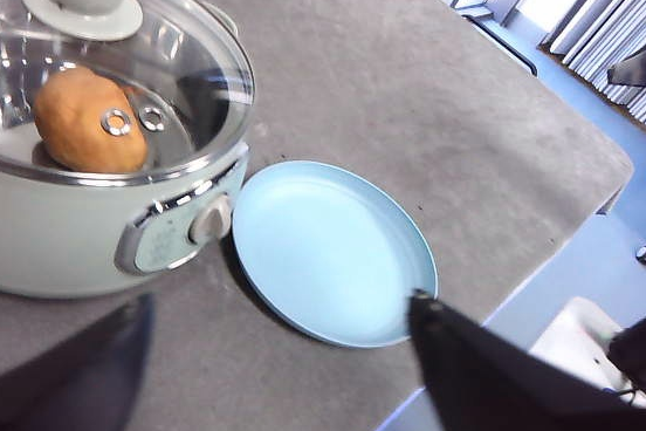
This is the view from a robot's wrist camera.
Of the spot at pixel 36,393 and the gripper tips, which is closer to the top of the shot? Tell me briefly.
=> The gripper tips are closer to the top edge than the spot at pixel 36,393.
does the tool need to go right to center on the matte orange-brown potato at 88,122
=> nope
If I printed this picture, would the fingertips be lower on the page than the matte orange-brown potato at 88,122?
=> Yep.
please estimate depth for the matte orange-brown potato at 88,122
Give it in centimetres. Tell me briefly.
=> The depth of the matte orange-brown potato at 88,122 is 35.5 cm.
